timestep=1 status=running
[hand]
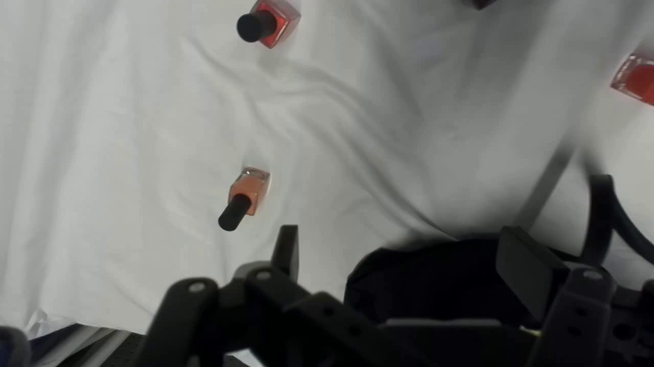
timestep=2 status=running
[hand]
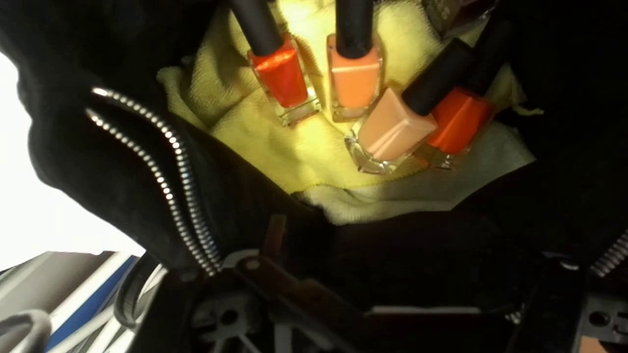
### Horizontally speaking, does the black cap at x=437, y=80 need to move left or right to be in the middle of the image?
left

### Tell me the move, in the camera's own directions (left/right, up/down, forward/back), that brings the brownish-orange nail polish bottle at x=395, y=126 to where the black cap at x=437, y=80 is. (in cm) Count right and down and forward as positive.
[1.8, -2.2, -1.0]

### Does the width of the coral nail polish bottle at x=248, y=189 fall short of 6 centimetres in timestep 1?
Yes.

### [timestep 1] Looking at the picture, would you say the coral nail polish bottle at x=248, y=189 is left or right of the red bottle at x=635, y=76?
left

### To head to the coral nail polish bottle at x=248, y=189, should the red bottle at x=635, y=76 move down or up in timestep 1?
down

